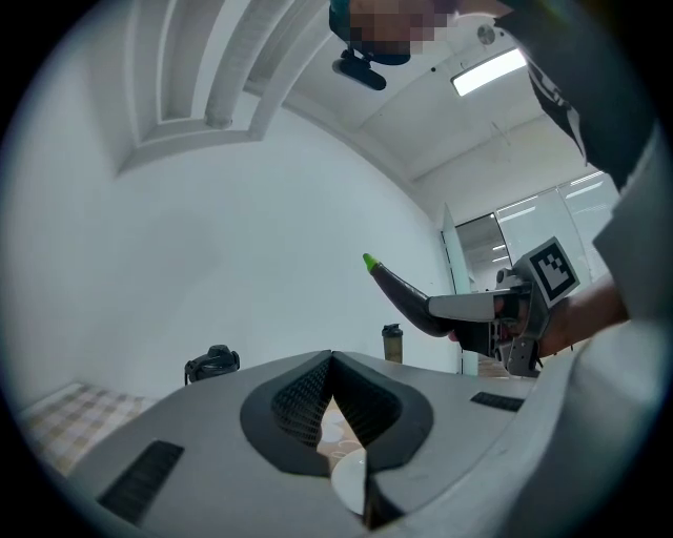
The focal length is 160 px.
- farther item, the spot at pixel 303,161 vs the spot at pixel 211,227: The spot at pixel 303,161
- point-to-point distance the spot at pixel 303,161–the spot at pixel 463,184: 300.4 cm
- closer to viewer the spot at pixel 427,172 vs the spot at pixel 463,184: The spot at pixel 463,184
